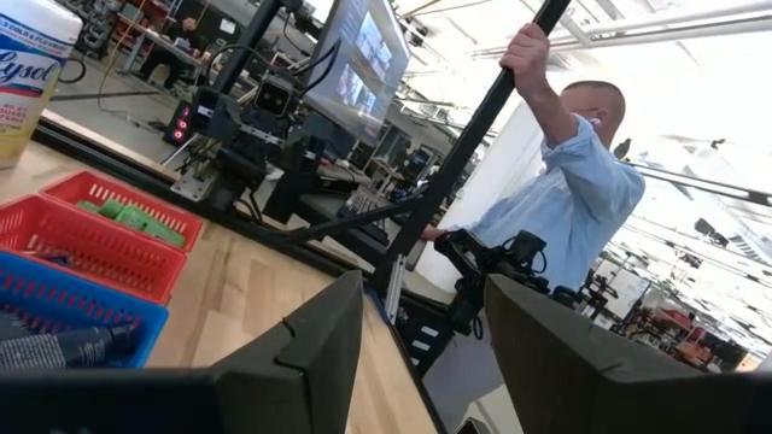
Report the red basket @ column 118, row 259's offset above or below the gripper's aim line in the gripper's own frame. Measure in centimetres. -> Shift 9.6 cm down.
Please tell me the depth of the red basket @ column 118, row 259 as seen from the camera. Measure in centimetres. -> Its depth is about 34.7 cm.
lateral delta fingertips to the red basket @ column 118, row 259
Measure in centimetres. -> Just about 25.3 cm left.
